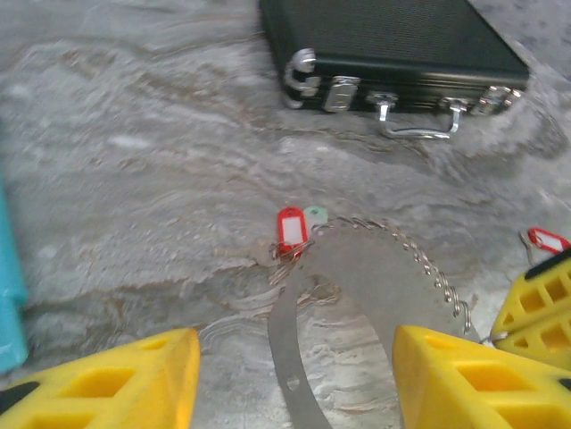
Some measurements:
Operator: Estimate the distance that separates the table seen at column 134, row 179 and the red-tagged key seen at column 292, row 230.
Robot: 13.5 cm
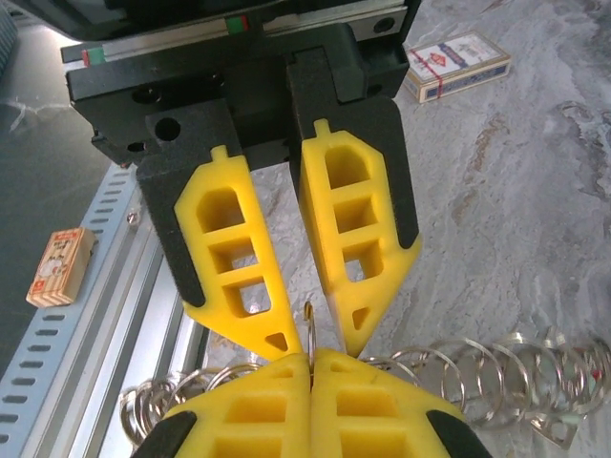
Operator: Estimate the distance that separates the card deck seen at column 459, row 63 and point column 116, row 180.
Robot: 33.1 cm
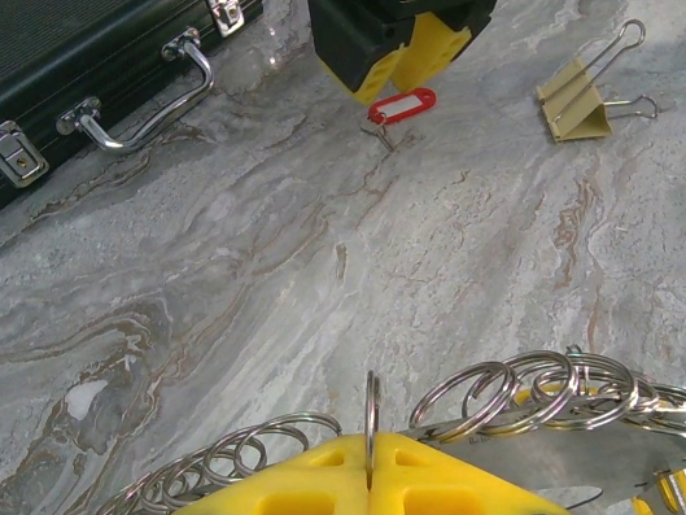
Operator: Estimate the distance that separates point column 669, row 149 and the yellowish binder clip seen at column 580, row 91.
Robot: 6.1 cm
